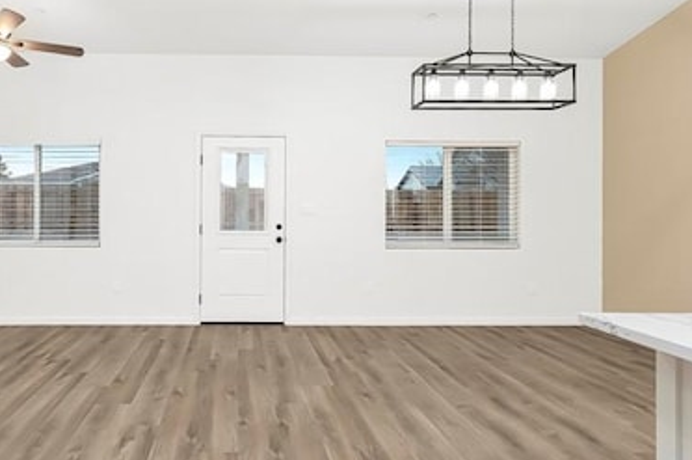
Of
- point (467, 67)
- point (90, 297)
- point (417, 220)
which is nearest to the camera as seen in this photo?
point (467, 67)

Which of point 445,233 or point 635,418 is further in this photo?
point 445,233

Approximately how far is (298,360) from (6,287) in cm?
346

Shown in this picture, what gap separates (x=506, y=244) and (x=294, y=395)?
141 inches

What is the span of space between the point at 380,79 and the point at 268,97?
1311mm

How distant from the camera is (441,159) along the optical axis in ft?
18.9

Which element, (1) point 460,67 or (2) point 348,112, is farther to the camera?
(2) point 348,112

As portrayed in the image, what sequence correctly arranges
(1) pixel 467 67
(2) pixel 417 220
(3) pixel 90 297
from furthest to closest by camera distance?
(2) pixel 417 220
(3) pixel 90 297
(1) pixel 467 67

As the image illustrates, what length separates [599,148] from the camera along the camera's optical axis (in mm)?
5948

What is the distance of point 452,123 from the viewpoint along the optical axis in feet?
18.5

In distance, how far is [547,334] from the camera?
545cm

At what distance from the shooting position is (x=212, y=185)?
503cm

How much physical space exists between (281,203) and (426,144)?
1.86 m

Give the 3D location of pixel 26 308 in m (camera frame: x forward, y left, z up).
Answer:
(4.53, 3.63, -0.90)

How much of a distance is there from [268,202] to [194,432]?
3084mm

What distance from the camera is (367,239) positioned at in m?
5.42

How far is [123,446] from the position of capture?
225 cm

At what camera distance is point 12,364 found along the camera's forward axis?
3291 mm

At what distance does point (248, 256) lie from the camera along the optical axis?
5.14 metres

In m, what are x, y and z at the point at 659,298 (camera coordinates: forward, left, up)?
(5.24, -2.93, -0.65)

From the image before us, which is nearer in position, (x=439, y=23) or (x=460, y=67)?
(x=460, y=67)

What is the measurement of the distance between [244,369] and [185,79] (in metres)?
3.29

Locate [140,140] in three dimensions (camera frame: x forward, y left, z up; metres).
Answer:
(4.79, 2.37, 1.03)
